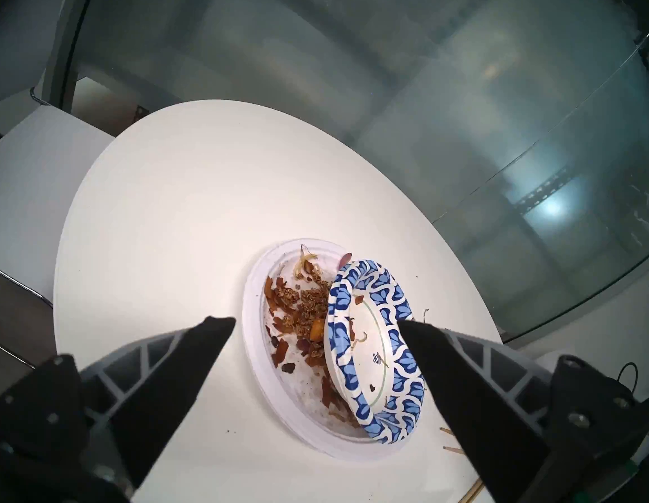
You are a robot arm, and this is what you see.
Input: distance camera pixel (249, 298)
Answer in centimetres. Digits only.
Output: 25.1
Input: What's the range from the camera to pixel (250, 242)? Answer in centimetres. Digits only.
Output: 31.8
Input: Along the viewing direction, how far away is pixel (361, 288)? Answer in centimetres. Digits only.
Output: 31.9
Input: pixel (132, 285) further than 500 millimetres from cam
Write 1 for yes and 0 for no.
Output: 0
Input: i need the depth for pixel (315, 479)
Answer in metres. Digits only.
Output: 0.208
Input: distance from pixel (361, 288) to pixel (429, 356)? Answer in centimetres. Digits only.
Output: 22.6
